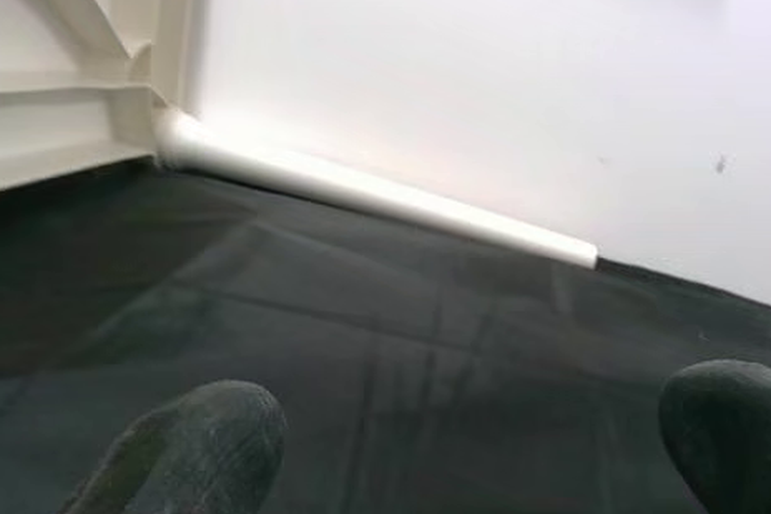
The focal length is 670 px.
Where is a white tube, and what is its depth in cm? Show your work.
Pixel: (241, 158)
Edges: (159, 133), (527, 252)
Size in pixels = sqrt((527 - 159)^2 + (252 - 133)^2) = 387 px
True size: about 31.9 cm
Distance from the camera = focal length * true size / size in pixels = 670 * 31.9 / 387 = 55.2 cm
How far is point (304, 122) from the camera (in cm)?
60.4
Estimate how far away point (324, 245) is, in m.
0.47
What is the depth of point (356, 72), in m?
0.59
